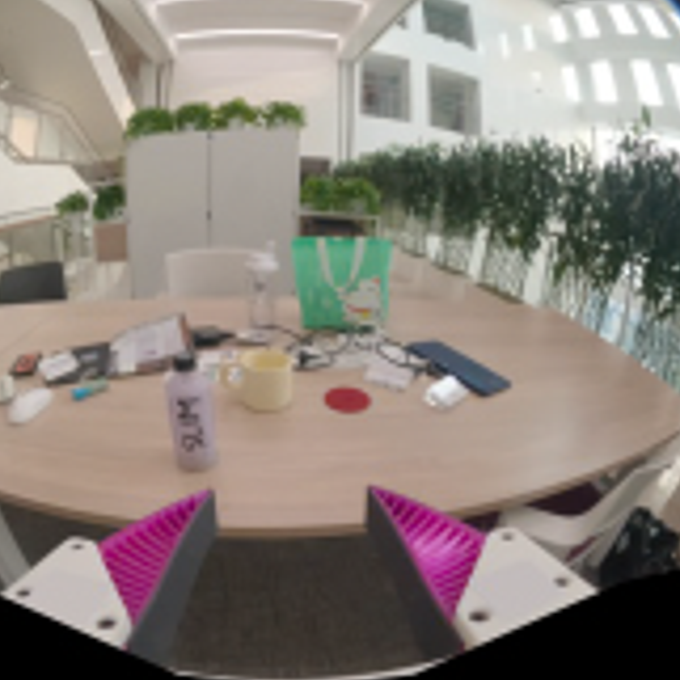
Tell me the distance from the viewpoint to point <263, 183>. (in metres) 3.02m.
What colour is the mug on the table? Pale yellow
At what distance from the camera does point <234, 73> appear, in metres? 6.00m.
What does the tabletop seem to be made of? Wood or wood-look laminate
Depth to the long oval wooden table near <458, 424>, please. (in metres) 0.65m.
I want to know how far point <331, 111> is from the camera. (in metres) 6.71m.
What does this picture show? A gripper with two jaws faces a cluttered table holding a bottle, a mug, a bag, cables and other small items, in a bright indoor space with plants.
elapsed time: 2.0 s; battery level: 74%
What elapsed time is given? The elapsed time given is 2.0 s.
